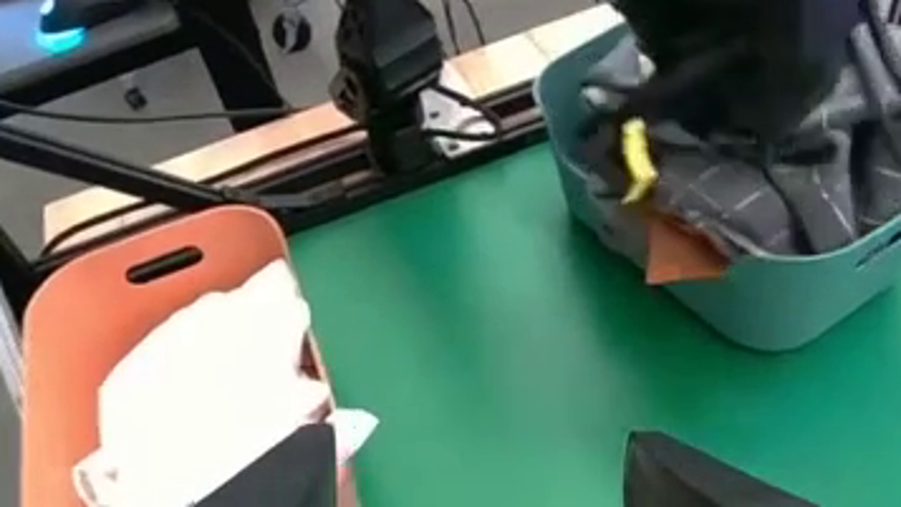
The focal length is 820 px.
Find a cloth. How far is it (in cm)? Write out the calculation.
Position in the image: (208, 394)
Edge pixels: (73, 478), (303, 367)
Span in the image = √((303 - 73)² + (478 - 367)²) = 255 px
Physical span ≈ 16.3 cm
Distance from the camera = focal length · physical span / span in the image = 820 · 16.3 / 255 = 52.4 cm
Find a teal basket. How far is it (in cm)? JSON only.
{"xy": [781, 298], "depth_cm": 52.3}
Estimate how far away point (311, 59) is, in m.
2.52
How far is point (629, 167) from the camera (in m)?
0.46
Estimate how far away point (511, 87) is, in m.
0.81
